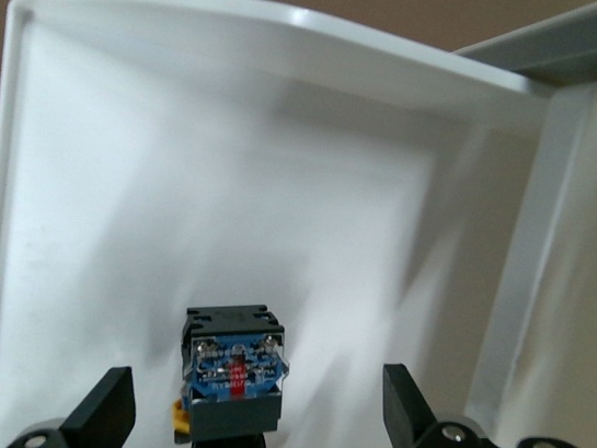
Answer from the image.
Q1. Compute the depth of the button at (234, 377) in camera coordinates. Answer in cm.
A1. It's 14.5 cm away.

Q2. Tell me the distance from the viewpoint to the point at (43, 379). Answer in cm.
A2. Roughly 15.3 cm from the viewpoint.

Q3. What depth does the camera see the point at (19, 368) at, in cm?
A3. It's about 14.9 cm away.

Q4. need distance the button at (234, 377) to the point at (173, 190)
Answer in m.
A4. My estimate is 0.070 m.

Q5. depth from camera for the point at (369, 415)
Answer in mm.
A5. I'd say 201 mm.

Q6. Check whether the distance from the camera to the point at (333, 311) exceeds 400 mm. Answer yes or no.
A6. no

